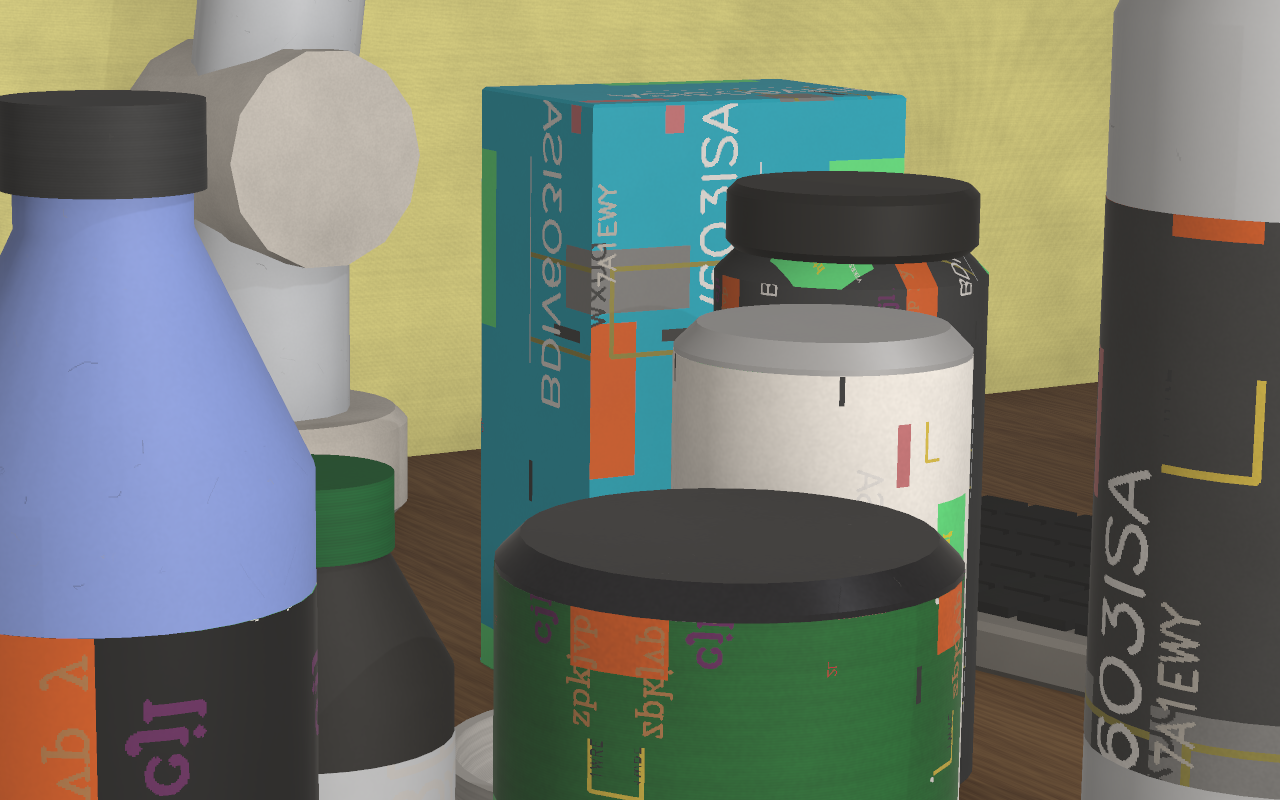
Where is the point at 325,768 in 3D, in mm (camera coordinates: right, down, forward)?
(-51, 60, 470)

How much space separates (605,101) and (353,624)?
26.0cm

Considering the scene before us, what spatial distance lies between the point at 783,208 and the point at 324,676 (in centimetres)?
20.2

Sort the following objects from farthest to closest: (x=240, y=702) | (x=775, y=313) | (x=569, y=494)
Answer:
(x=569, y=494) > (x=775, y=313) > (x=240, y=702)

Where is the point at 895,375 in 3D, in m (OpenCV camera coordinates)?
(0.043, -0.004, 0.485)

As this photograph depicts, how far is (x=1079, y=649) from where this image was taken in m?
0.753

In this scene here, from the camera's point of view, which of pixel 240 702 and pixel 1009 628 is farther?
pixel 1009 628

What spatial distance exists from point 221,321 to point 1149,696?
225 mm

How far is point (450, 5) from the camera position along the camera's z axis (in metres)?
1.034

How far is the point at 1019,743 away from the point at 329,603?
28.6 centimetres

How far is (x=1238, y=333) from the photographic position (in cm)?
53.4

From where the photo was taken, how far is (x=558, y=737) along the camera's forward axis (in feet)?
1.412

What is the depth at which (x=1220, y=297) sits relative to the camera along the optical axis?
53.5cm

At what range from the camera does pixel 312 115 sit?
35.71 inches

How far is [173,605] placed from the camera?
39.9cm

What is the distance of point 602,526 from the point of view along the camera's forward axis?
1.492 ft

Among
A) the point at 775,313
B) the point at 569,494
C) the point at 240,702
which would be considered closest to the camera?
the point at 240,702

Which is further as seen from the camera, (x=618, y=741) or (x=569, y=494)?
(x=569, y=494)

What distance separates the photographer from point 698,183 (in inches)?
28.11

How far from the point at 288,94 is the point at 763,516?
471mm

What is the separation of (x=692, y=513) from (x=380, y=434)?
1.573 ft

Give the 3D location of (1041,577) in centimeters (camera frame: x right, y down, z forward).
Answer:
(11.4, 5.0, 81.3)

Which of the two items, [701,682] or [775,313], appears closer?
[701,682]
